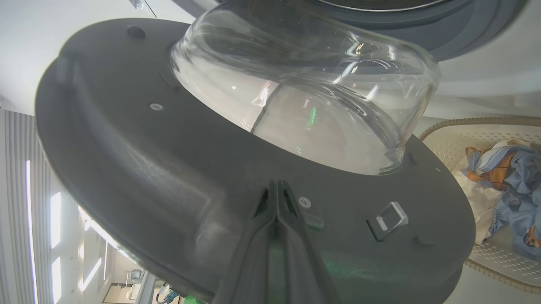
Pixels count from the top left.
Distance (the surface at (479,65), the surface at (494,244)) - 31 cm.
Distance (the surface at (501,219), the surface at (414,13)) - 37 cm.
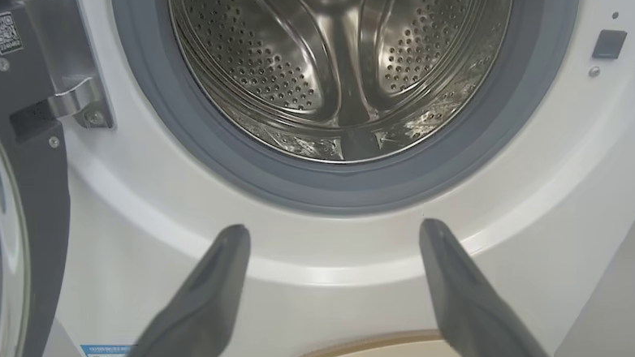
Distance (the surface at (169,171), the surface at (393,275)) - 23 cm.
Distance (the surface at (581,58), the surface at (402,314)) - 30 cm.
